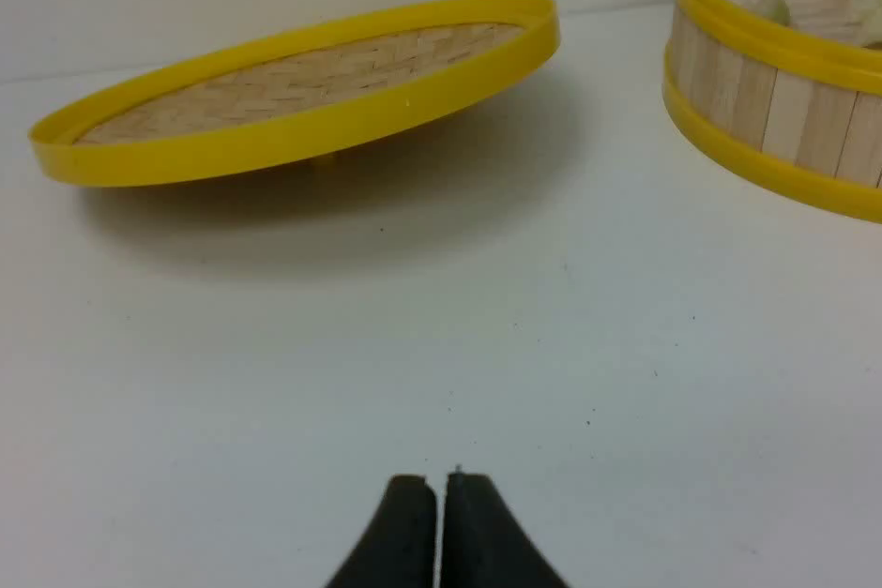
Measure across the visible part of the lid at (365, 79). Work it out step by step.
Physical size ~ 22.6 cm
Endpoints: (37, 156), (558, 34)
Size in pixels = sqrt((558 - 37)**2 + (156 - 34)**2) = 535 px
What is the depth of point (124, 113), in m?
0.47
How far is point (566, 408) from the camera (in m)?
0.30
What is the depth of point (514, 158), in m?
0.43
